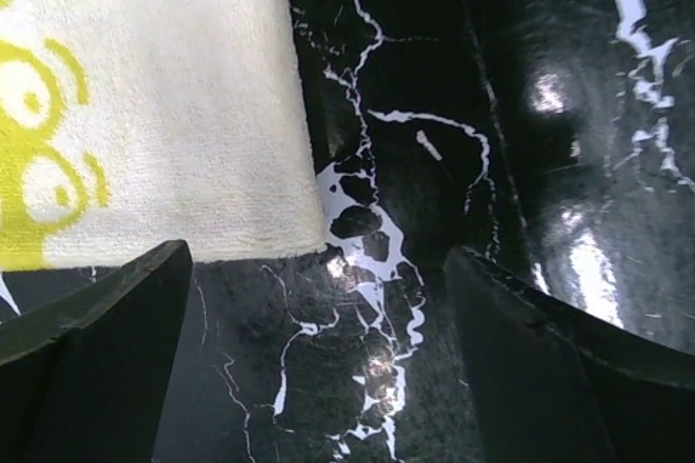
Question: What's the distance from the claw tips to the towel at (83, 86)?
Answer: 4.2 inches

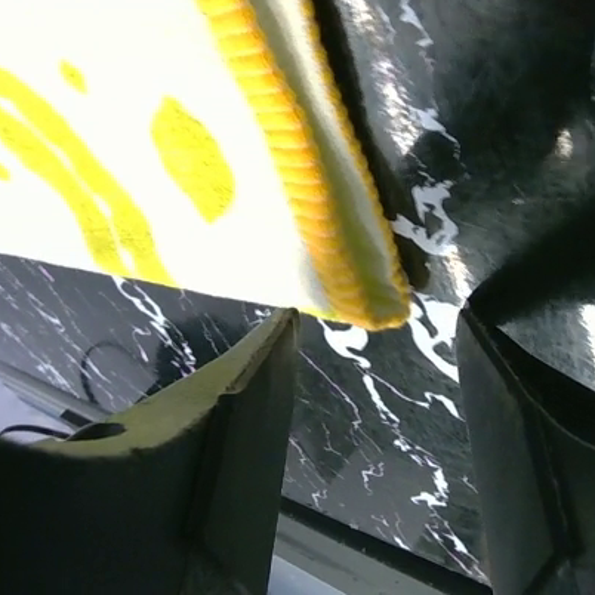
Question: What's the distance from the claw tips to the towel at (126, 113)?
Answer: 3.5 inches

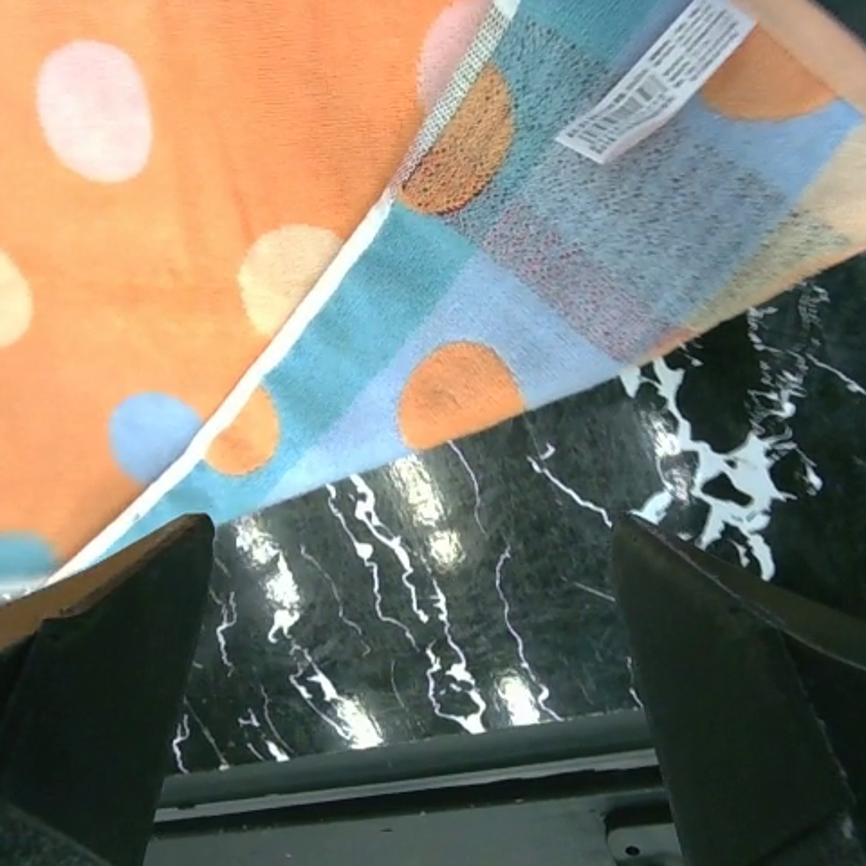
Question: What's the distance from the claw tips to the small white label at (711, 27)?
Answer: 5.6 inches

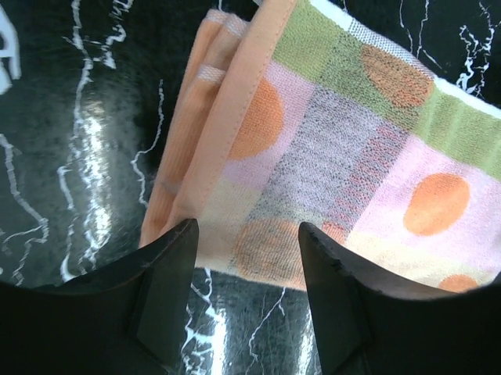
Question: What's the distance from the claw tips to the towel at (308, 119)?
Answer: 2.4 inches

